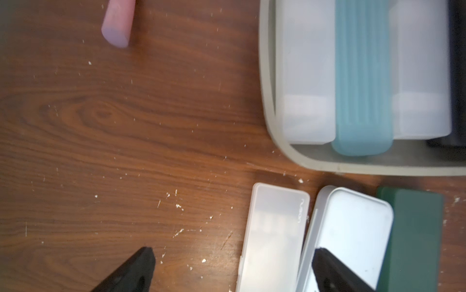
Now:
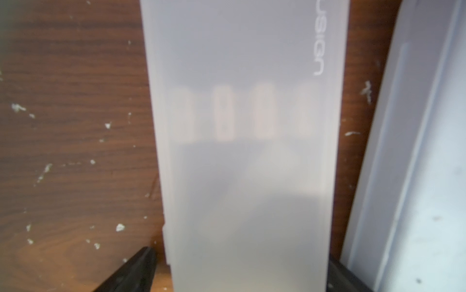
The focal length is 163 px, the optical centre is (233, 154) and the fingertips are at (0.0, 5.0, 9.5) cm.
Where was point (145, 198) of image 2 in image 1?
[218, 249]
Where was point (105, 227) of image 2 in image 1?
[197, 260]
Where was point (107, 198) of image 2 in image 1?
[202, 246]
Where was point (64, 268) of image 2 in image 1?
[172, 278]
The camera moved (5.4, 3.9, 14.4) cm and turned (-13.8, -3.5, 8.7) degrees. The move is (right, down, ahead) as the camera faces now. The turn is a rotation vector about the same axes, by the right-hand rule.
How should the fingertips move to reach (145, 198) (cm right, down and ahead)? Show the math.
Match in image 1: (218, 249)
Lens distortion: small
Without the rotation = (218, 249) rotated by (13.8, 3.5, -8.7) degrees = (239, 202)
Shift in x = 239 - 145 = 94 px
Pixels from centre = 239 - 233 = 6 px
Depth = (focal length * move right - pixels from centre * move ahead) / shift = (163 * 5.4 - 6 * 14.4) / 94 = (880.2 - 86.4) / 94 = 793.8 / 94 = 8.4 cm
Right of the camera ≈ -4.5 cm
Down from the camera ≈ 2.1 cm
From the fingertips = (right, down, depth) - fingertips = (-4.5, 2.1, 8.4) - (0.0, 5.0, 9.5) = (-4.5, -2.9, -1.1) cm
Would the fingertips close on that exact spot? no
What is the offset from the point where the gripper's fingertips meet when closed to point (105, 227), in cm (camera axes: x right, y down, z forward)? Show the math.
Match in image 1: (197, 260)
Lens distortion: small
Without the rotation = (197, 260) rotated by (13.8, 3.5, -8.7) degrees = (222, 213)
Shift in x = 222 - 105 = 117 px
Pixels from centre = 222 - 233 = -11 px
Depth = (focal length * move right - pixels from centre * move ahead) / shift = (163 * 5.4 - (-11) * 14.4) / 117 = (880.2 - (-158.4)) / 117 = 1038.6 / 117 = 8.9 cm
Right of the camera ≈ -7.0 cm
Down from the camera ≈ 3.7 cm
From the fingertips = (right, down, depth) - fingertips = (-7.0, 3.7, 8.9) - (0.0, 5.0, 9.5) = (-7.0, -1.3, -0.6) cm
Would the fingertips close on that exact spot? no
